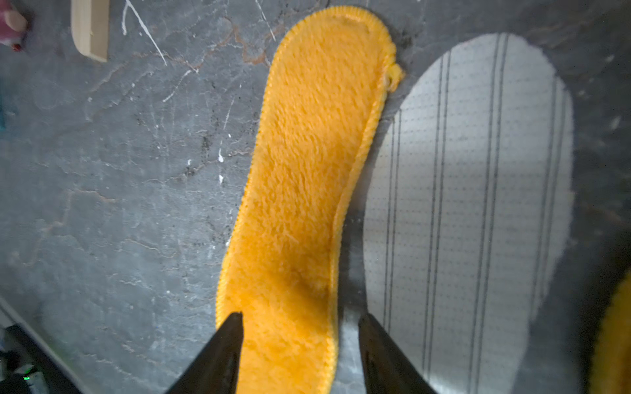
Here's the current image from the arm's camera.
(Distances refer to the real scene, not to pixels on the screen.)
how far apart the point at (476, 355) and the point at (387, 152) I'd say 90mm.
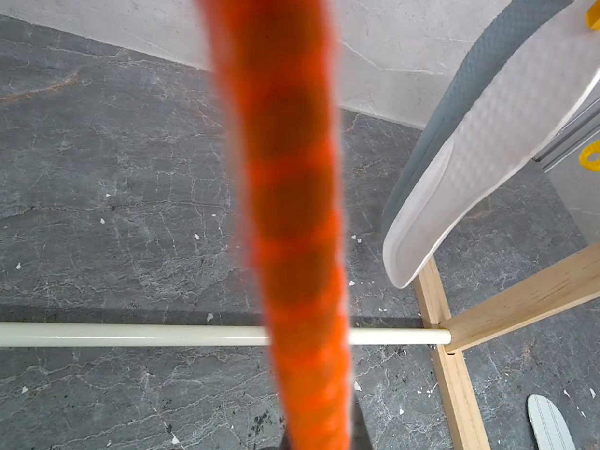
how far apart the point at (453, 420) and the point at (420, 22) I'd say 442mm.
